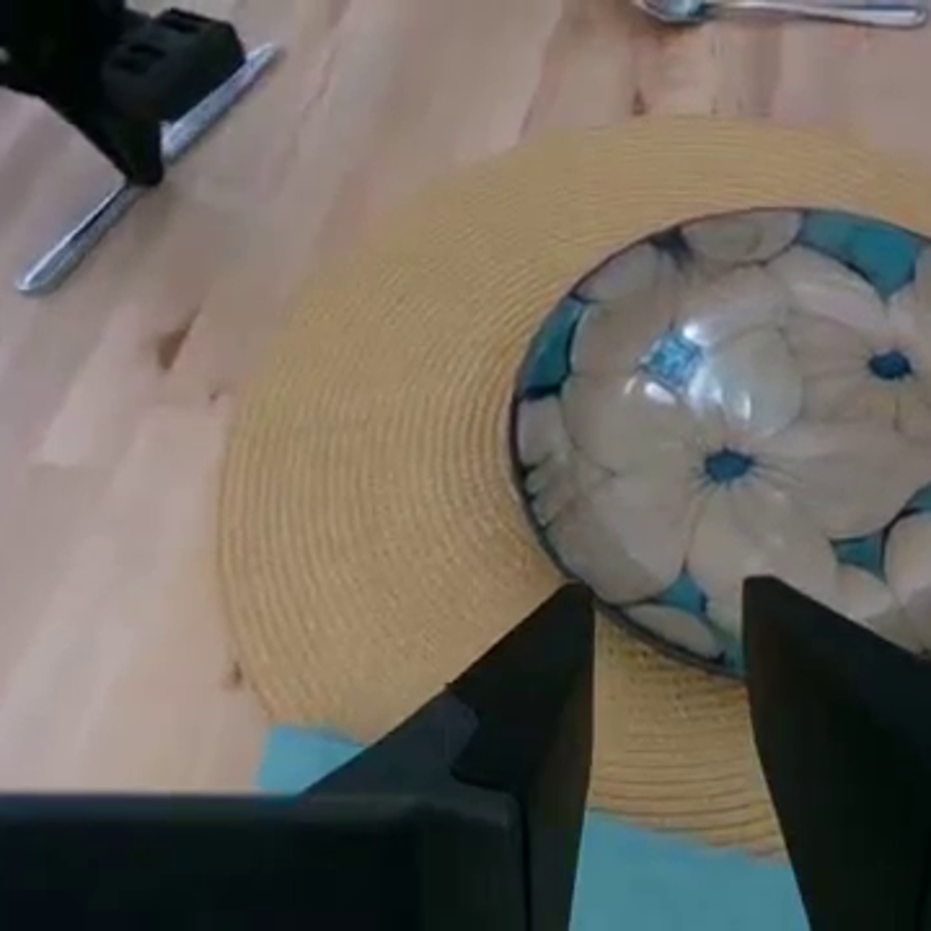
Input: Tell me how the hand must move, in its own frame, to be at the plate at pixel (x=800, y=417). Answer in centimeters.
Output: Move 7.3 centimetres to the right, 3.8 centimetres down and 23.0 centimetres forward.
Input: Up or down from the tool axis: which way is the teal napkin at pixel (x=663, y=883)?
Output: Move the gripper down.
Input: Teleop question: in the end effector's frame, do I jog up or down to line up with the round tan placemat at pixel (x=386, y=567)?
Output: Shift down.
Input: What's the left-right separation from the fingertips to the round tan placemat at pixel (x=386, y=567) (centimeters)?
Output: 9.3 centimetres to the left, more or less.
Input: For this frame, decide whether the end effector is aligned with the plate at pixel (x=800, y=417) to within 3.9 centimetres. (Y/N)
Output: N.
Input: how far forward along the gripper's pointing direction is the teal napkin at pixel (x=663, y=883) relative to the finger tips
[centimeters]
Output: 10.0 centimetres in the pointing direction.
